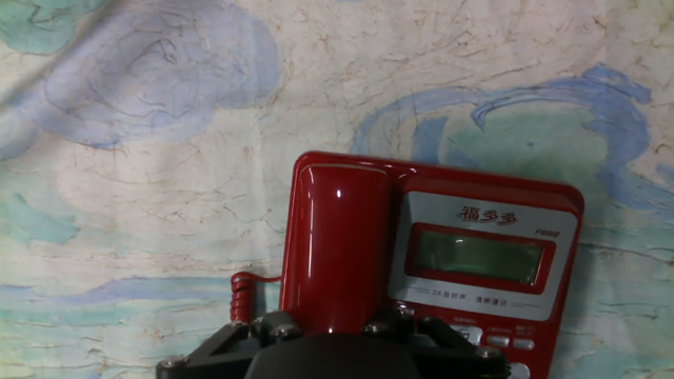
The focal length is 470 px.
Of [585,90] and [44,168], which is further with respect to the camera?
[44,168]

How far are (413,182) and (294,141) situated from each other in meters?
0.098

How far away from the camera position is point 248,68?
1.045ft

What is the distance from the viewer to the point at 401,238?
262mm

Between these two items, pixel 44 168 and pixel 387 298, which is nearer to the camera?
pixel 387 298

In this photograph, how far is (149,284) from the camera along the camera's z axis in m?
0.331

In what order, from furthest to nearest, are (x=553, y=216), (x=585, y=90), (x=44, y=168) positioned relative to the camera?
1. (x=44, y=168)
2. (x=585, y=90)
3. (x=553, y=216)

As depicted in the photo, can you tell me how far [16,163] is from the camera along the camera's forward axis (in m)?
0.325

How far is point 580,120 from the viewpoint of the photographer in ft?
1.007

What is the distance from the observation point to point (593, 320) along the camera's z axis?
31.3cm

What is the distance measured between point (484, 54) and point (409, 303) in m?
0.166

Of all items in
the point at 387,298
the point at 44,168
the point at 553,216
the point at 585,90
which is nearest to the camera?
the point at 553,216

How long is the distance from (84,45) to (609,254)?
0.363 m

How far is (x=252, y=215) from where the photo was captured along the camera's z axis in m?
0.324

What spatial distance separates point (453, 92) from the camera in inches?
12.25

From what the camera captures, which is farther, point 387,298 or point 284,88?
point 284,88

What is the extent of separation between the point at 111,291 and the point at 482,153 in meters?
0.271

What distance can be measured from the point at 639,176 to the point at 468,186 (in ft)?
0.441

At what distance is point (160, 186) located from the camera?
12.87 inches

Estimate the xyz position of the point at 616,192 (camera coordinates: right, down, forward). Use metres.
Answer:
(0.178, 0.005, 0.308)

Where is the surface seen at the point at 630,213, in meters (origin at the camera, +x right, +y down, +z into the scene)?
(0.187, 0.018, 0.308)

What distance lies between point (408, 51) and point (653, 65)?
154mm

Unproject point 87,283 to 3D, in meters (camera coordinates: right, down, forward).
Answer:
(-0.177, 0.069, 0.335)
